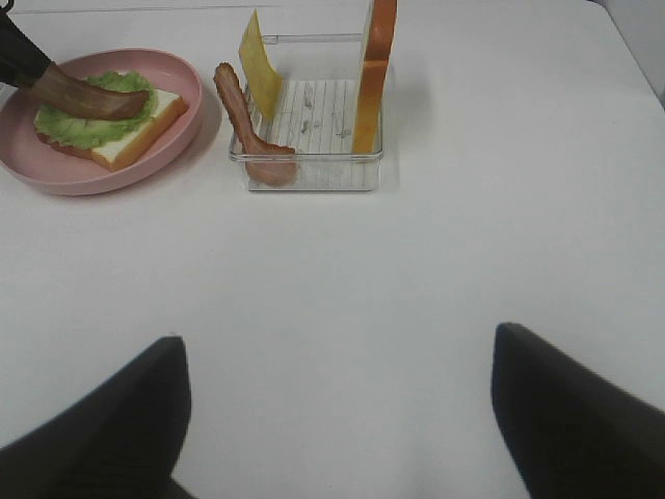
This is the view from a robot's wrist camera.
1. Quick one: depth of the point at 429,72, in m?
0.577 m
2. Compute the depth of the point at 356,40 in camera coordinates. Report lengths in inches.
21.4 in
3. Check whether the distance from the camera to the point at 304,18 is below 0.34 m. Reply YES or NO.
NO
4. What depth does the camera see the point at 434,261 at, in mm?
415 mm
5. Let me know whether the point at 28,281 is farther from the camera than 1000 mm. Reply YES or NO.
NO
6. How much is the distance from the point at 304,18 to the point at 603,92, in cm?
36.0 cm
